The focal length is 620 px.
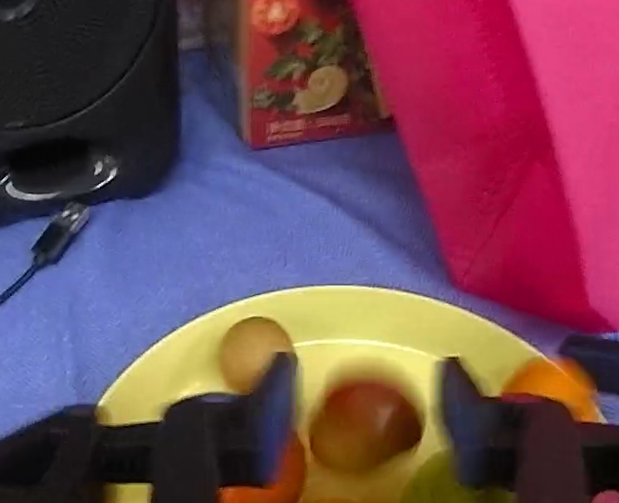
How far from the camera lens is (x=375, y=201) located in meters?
0.277

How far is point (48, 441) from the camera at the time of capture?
88 mm

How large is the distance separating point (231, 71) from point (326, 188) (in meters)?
0.076

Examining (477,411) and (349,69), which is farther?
(349,69)

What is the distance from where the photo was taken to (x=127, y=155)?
258 mm

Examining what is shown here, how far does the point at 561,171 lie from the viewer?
17.9 centimetres

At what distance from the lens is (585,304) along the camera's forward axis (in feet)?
0.639

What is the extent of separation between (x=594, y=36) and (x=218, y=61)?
0.661ft

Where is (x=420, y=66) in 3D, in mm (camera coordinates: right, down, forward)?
(39, -66, 212)

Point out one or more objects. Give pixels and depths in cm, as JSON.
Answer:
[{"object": "blue cloth", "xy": [194, 253], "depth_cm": 25.3}, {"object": "reddish apple", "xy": [362, 424], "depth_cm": 18.1}]

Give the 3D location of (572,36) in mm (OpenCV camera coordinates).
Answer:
(86, -71, 184)

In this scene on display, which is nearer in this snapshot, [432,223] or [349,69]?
[432,223]

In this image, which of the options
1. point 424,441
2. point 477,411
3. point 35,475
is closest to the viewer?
point 35,475

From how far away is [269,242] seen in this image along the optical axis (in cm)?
25.8

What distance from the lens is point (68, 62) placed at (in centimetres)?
21.5

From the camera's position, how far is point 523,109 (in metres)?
0.181

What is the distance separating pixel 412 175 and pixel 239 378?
14.1cm

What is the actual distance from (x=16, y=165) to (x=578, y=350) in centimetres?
22.8
